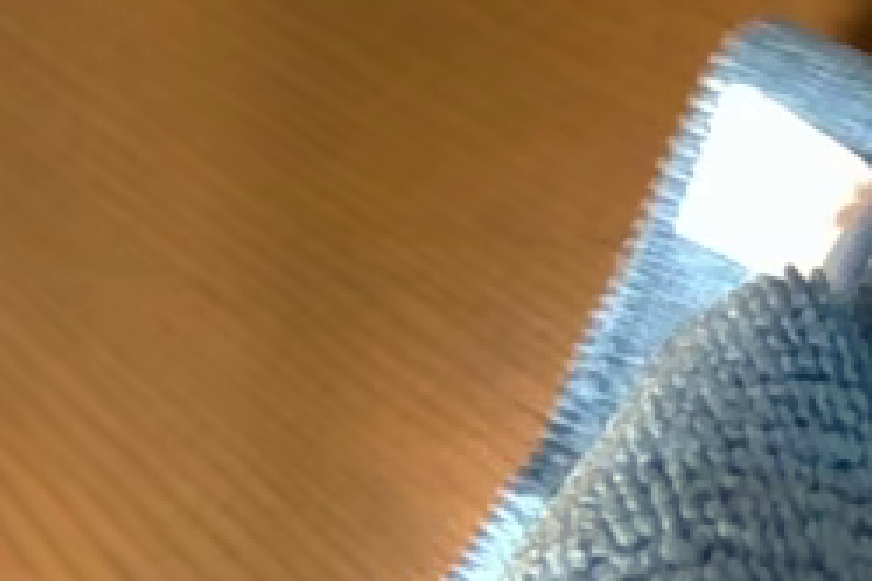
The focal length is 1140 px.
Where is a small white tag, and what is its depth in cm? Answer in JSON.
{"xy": [782, 190], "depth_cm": 13.8}
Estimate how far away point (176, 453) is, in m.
0.23
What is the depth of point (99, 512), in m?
0.25
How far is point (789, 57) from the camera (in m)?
0.14
